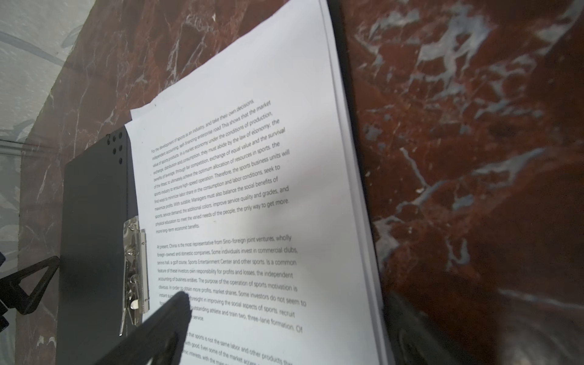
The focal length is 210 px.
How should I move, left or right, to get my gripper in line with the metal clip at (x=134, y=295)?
The metal clip at (x=134, y=295)? left.
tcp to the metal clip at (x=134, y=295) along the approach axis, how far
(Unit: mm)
Something like 79 mm.
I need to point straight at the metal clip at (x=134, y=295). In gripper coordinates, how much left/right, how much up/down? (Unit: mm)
Move the gripper 151 mm to the left and 102 mm down.
